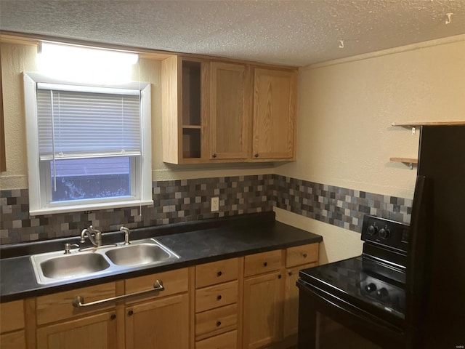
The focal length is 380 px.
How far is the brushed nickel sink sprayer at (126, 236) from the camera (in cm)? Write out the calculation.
Edge pixels: (122, 226), (129, 244)
Real span: about 12.5 cm
Span in the image = sqrt((129 - 122)^2 + (244 - 226)^2) = 19 px
Distance from the camera = focal length * real span / span in the image = 380 * 12.5 / 19 = 250.0 cm
